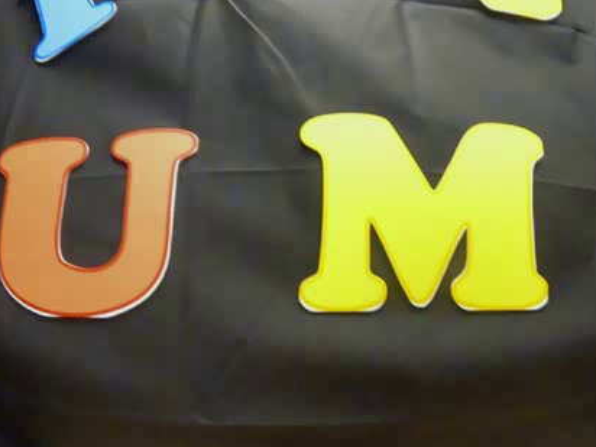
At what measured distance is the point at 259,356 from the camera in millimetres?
516

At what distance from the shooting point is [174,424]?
1.668ft

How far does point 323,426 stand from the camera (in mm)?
504

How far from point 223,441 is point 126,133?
44.0 centimetres

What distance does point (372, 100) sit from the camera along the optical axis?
523 millimetres

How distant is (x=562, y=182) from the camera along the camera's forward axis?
1.737ft

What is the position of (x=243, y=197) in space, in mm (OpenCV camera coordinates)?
(-61, -34, 519)

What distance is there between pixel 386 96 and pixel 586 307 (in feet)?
1.30

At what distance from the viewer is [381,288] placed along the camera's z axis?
51.3 cm

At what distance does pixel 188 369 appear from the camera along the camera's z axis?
20.29 inches

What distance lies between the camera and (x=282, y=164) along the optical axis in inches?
20.41

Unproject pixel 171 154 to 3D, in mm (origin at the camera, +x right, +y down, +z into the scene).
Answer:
(-145, -95, 520)

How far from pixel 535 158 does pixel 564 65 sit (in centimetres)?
18.0

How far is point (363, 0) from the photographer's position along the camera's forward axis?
530 mm

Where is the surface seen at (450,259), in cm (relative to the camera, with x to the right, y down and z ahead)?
(17.6, 4.4, 51.5)

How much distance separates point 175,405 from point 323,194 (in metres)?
0.34

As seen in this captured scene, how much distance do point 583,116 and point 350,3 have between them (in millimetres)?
347

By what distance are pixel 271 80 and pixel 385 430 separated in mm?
495
